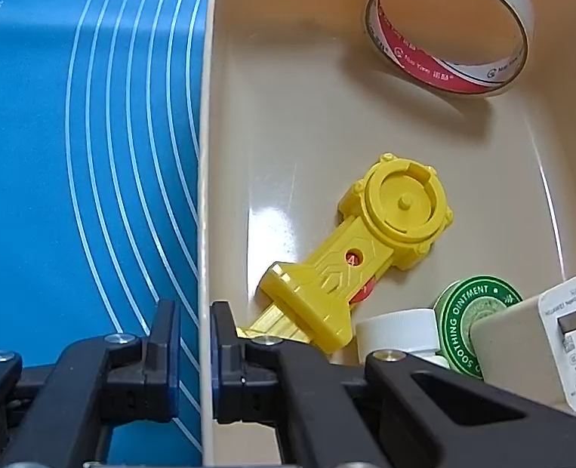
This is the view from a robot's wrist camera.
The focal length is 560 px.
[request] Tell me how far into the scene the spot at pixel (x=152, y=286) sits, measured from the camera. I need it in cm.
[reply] 22.6 cm
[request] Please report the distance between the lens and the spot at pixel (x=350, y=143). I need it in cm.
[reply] 27.0 cm
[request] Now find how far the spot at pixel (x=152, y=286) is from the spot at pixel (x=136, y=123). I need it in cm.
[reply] 7.9 cm
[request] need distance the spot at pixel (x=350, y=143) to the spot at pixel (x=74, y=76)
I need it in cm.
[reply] 14.0 cm
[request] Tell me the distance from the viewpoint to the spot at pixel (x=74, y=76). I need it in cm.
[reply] 25.5 cm
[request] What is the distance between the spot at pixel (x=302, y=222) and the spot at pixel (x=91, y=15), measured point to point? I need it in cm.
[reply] 15.7 cm
